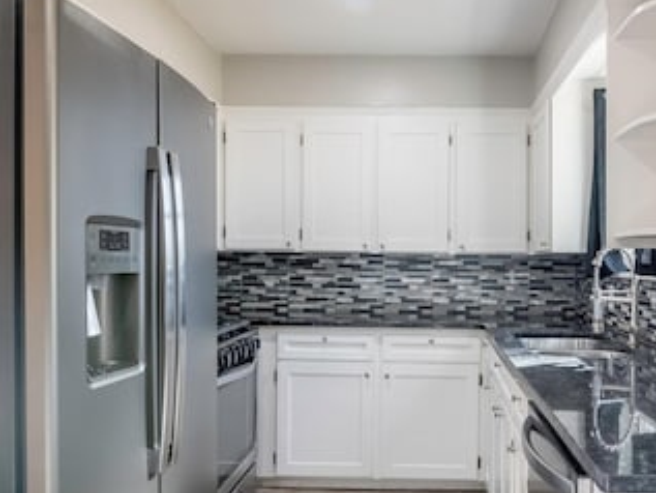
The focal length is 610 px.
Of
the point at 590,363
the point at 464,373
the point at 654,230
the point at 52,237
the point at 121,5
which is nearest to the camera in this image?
the point at 52,237

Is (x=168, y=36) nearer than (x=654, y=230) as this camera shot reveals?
No

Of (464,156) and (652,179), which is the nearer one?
(652,179)

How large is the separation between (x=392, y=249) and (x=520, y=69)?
52.9 inches

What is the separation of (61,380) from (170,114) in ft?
2.55

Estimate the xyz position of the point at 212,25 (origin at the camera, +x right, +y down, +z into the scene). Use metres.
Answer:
(-0.59, -1.18, 3.43)

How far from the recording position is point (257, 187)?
378 cm

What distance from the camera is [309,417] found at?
135 inches

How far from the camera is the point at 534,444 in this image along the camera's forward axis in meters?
1.40

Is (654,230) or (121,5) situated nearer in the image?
(654,230)

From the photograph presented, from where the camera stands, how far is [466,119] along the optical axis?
355cm

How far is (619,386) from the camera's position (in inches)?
63.6

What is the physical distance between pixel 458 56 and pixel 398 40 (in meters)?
0.44

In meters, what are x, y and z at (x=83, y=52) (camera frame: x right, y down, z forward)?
(-0.50, -0.41, 1.41)

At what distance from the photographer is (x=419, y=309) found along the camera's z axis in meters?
3.78

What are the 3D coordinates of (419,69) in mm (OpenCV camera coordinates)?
(573, -1075, 3686)

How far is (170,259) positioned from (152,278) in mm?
72

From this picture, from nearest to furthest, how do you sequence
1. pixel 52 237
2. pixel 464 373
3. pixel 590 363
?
pixel 52 237 < pixel 590 363 < pixel 464 373

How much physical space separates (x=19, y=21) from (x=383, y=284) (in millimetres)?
2759

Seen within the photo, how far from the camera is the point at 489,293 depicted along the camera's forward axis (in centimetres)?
369

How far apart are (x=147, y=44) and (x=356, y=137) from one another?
1.24 metres

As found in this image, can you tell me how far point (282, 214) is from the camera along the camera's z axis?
12.3 ft

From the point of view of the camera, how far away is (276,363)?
347 cm
